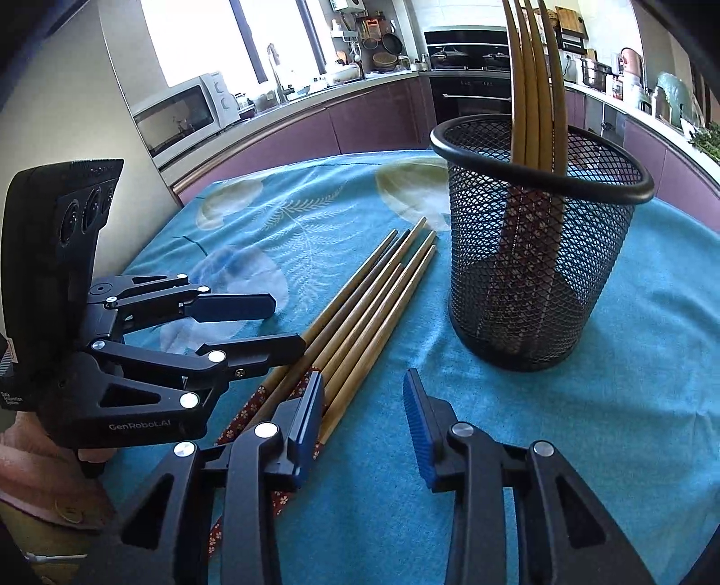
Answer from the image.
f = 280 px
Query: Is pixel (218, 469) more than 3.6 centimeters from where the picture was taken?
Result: yes
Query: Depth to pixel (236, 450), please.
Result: 7 centimeters
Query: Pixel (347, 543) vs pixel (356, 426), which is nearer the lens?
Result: pixel (347, 543)
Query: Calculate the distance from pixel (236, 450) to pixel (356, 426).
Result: 6 centimeters
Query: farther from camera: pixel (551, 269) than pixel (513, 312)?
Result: no
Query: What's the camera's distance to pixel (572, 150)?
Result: 8 centimeters
